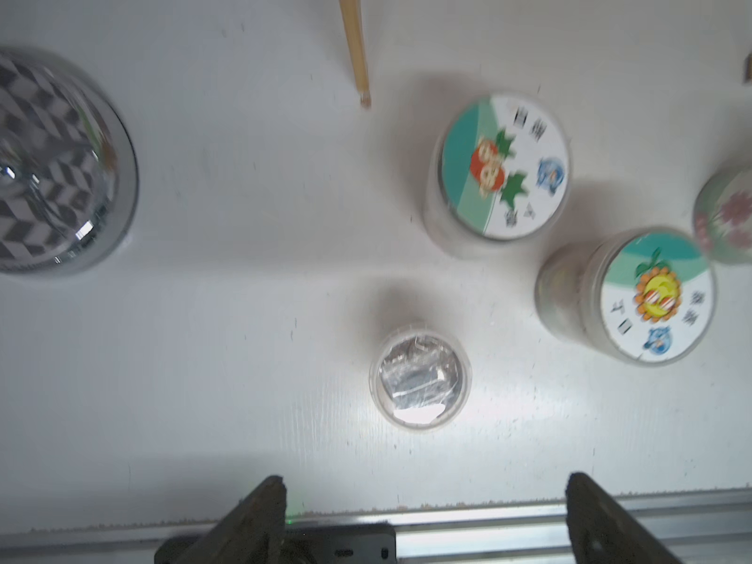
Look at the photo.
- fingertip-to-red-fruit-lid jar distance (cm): 16.0
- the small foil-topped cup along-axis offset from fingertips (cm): 10.7
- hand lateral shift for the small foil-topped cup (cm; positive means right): +0.6
